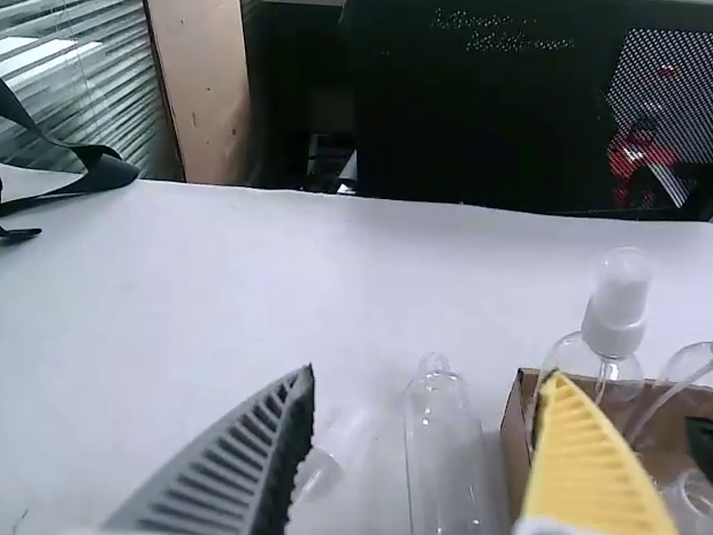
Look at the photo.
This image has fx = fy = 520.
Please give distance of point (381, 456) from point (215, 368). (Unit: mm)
They're about 112 millimeters apart.
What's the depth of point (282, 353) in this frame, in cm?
Approximately 33.0 centimeters.
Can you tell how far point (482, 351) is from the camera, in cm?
Around 34.1 centimeters.
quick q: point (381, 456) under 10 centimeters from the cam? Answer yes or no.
no
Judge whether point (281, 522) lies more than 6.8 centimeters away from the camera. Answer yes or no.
yes
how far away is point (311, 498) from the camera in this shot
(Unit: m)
0.265 meters, roughly.
